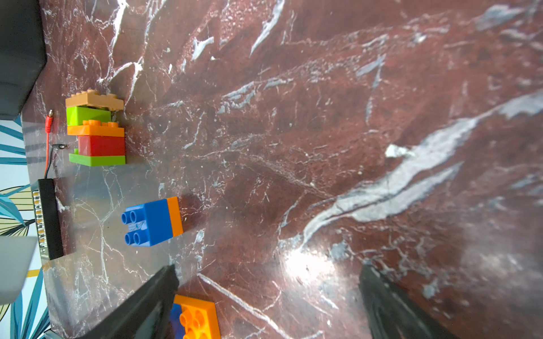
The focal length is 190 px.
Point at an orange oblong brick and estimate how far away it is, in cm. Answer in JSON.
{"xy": [93, 127], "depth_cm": 19.2}
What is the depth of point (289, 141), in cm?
11.5
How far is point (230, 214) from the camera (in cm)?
14.3
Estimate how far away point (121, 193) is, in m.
0.23
